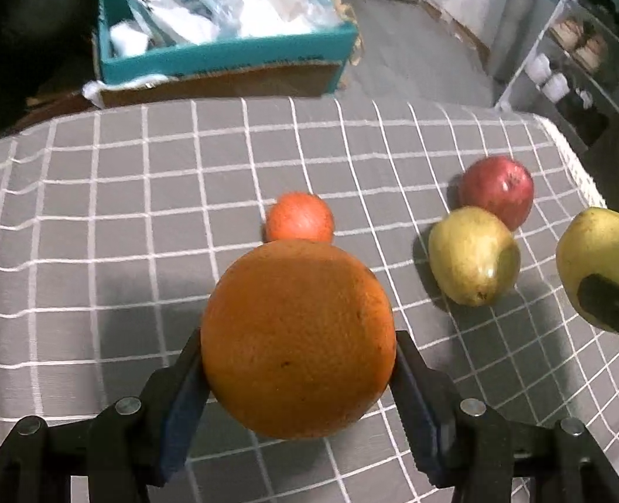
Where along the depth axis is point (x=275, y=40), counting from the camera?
approximately 39.4 centimeters
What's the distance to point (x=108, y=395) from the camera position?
approximately 16.7 centimeters
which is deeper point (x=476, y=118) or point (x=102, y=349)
point (x=476, y=118)
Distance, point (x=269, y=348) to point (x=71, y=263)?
approximately 17.9 centimeters
